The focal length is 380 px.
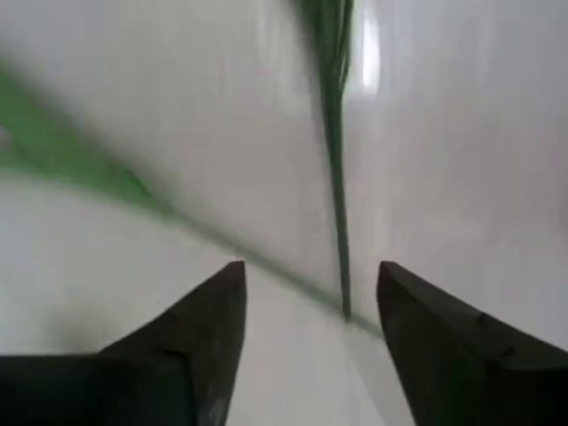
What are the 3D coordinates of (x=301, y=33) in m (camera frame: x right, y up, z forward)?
(0.007, 0.077, 0.165)

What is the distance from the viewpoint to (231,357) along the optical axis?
8.3 centimetres

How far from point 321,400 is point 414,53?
0.200 meters

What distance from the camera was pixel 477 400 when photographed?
62mm

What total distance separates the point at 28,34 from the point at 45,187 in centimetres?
6.4

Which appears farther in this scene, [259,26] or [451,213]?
[451,213]

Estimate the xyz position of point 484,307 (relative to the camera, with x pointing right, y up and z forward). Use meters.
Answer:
(0.118, -0.055, 0.225)

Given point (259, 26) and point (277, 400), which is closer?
point (259, 26)

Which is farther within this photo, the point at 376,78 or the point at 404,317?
the point at 376,78

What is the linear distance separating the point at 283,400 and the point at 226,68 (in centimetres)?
19.0

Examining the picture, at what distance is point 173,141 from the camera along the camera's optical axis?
0.568ft

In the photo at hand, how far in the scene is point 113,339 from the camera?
0.202m

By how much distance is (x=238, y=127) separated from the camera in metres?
0.174

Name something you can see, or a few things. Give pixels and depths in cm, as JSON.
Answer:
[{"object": "thin green stem", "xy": [339, 178], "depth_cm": 18.8}]

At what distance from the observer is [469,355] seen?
0.063 m

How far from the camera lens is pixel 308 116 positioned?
17.7 cm

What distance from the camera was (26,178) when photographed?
0.170 metres

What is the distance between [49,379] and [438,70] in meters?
0.188
